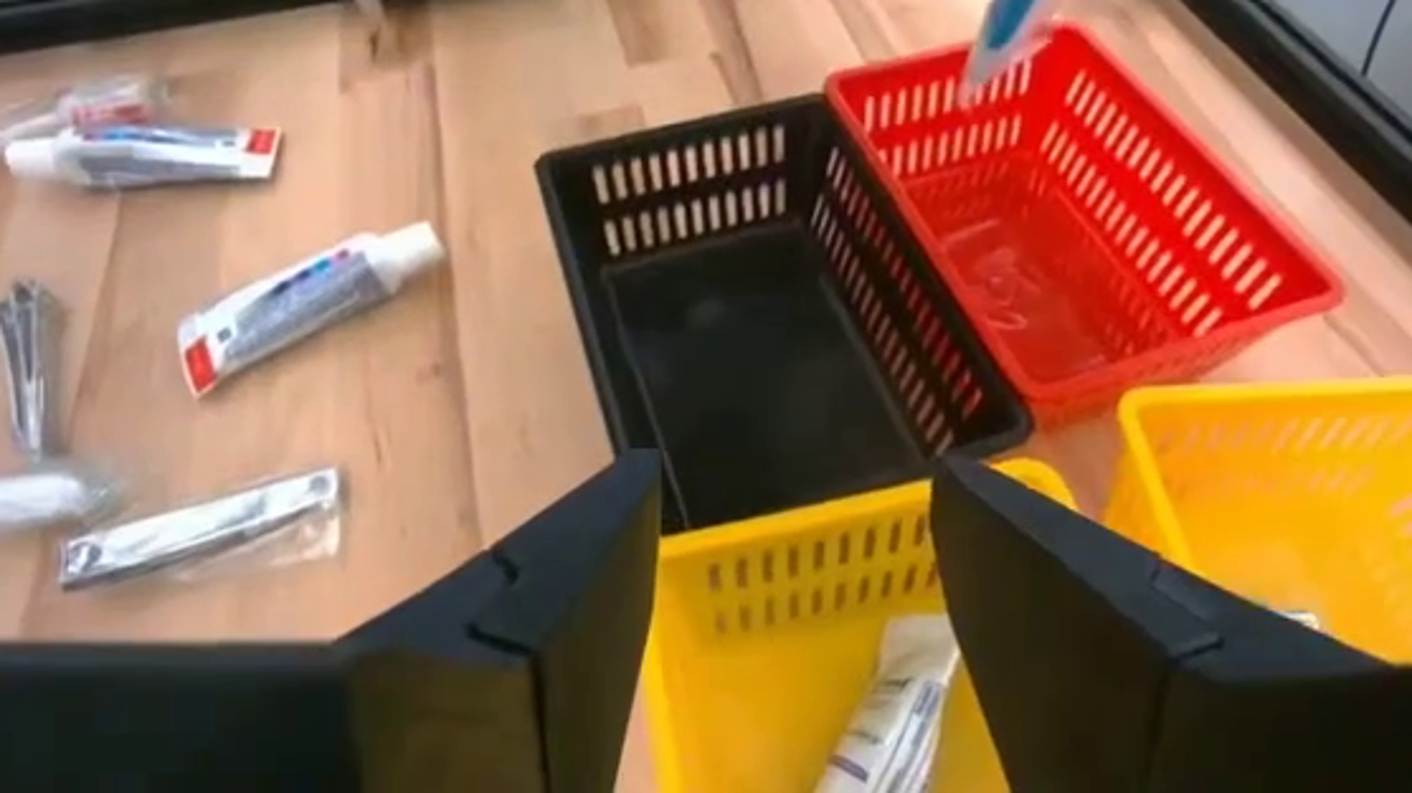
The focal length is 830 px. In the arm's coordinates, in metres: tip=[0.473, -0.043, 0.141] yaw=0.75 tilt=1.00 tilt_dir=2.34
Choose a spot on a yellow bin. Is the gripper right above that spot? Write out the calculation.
Yellow bin: at (817, 639)
Where the gripper would land: (788, 728)
Offset right in the image ≈ 0.009 m
Offset up in the image ≈ 0.024 m
Image right, in the arm's axes = (cos(yaw), sin(yaw)) = (cos(0.75), sin(0.75)) = (0.732, 0.682)
Image up, in the arm's axes = (-sin(yaw), cos(yaw)) = (-0.682, 0.732)
Move = offset right × image right + offset up × image up = 0.009 × (0.732, 0.682) + 0.024 × (-0.682, 0.732) = (-0.010, 0.024) m
Goal = tip + move = (0.473, -0.043) + (-0.010, 0.024) = (0.463, -0.019) m
Length of the move = √((-0.010)² + 0.024²) = 0.026 m
Lined up (within 0.02 m)? 0.026 ≥ 0.02, so no
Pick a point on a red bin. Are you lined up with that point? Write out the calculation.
Red bin: at (1086, 211)
Where the gripper would land: (788, 728)
Offset right in the image ≈ 0.128 m
Offset up in the image ≈ 0.193 m
Image right, in the arm's axes = (cos(yaw), sin(yaw)) = (cos(0.75), sin(0.75)) = (0.732, 0.682)
Image up, in the arm's axes = (-sin(yaw), cos(yaw)) = (-0.682, 0.732)
Move = offset right × image right + offset up × image up = 0.128 × (0.732, 0.682) + 0.193 × (-0.682, 0.732) = (-0.038, 0.229) m
Goal = tip + move = (0.473, -0.043) + (-0.038, 0.229) = (0.435, 0.186) m
Length of the move = √((-0.038)² + 0.229²) = 0.232 m
Lined up (within 0.02 m)? 0.232 ≥ 0.02, so no
